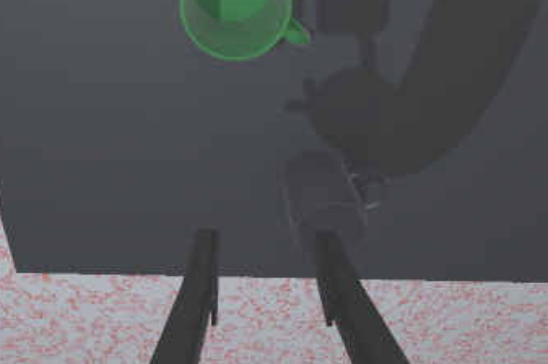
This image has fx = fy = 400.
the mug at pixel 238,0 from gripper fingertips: 13.1 inches
